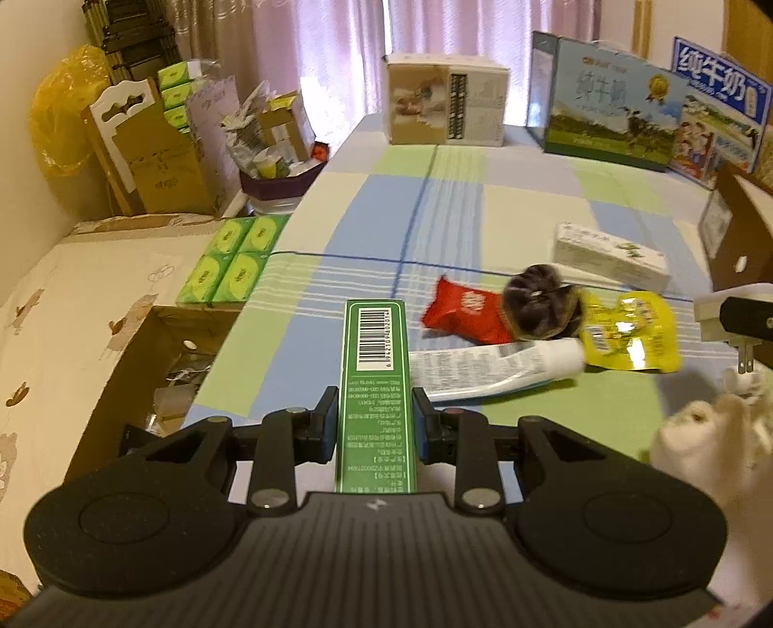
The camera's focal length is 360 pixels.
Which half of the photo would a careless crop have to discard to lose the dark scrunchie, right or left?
Right.

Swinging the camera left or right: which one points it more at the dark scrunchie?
Right.

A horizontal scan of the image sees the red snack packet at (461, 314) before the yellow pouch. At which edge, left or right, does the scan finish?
Right.

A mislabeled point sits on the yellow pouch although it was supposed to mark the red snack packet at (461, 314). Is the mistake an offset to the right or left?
Right.

